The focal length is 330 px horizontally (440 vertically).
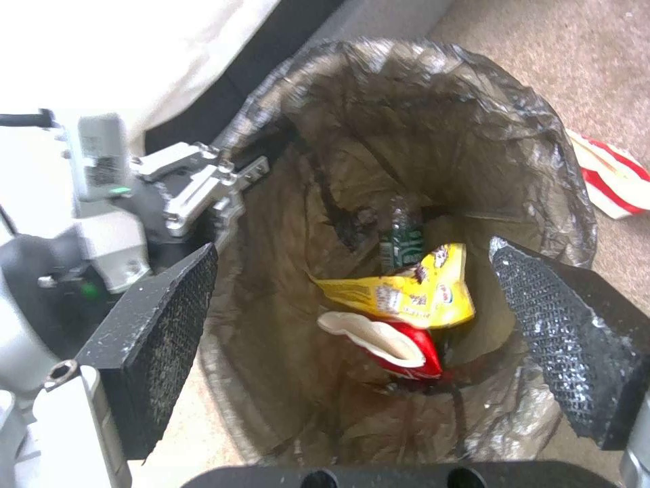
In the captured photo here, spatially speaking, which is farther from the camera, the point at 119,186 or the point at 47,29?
the point at 47,29

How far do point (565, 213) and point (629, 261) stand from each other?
1.176ft

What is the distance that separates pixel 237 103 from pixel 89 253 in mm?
517

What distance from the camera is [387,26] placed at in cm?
69.2

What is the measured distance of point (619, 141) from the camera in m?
0.51

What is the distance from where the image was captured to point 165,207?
0.22 m

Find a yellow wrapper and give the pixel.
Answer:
(413, 291)

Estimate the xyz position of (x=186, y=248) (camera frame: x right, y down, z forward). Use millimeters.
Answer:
(-91, 2, 215)

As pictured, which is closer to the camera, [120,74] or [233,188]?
[233,188]

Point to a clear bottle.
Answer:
(403,238)

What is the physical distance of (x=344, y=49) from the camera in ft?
0.81

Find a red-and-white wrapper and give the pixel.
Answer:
(396, 350)

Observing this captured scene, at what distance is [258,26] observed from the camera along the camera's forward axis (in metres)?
0.55

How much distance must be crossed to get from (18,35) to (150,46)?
0.513 ft

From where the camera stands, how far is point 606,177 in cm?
47.4

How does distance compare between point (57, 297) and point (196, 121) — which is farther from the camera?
point (196, 121)

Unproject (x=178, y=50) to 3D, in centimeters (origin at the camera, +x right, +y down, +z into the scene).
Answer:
(-23.0, -22.6, 51.2)

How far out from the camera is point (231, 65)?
0.61 m

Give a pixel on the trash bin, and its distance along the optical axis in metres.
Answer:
(420, 87), 0.254 metres

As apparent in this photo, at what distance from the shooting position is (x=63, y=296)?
19.4cm

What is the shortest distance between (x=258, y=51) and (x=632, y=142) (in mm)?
622
